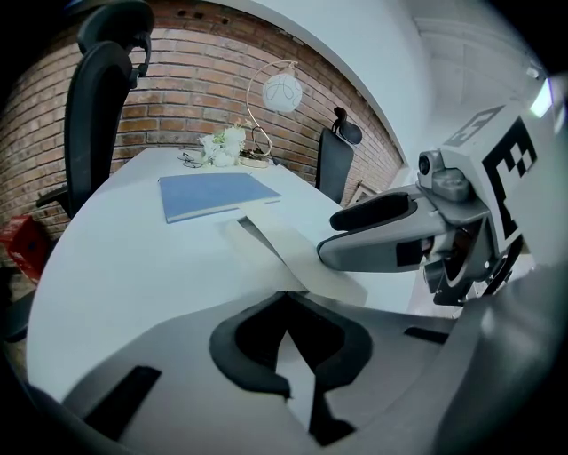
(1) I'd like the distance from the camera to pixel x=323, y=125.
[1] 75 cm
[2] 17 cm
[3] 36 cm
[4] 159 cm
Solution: 1
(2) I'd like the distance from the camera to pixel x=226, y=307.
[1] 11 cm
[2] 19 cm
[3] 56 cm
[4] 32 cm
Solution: 1
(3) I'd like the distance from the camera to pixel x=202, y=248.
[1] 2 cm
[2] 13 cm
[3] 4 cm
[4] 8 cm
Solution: 2
